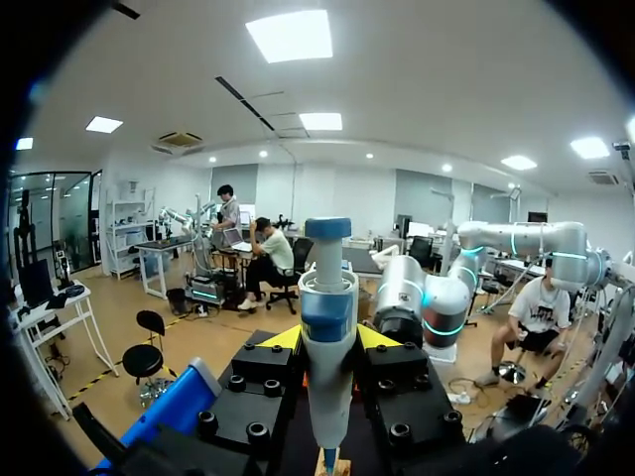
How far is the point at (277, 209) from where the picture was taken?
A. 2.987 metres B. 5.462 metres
B. 5.462 metres
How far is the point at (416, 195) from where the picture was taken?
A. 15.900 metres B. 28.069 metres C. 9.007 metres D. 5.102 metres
D. 5.102 metres
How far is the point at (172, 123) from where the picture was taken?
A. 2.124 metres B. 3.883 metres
A. 2.124 metres
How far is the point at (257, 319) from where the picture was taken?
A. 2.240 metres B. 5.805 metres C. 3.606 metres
A. 2.240 metres
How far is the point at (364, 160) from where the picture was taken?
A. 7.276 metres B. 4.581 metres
B. 4.581 metres
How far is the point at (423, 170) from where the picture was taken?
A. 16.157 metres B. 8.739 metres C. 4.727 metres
C. 4.727 metres
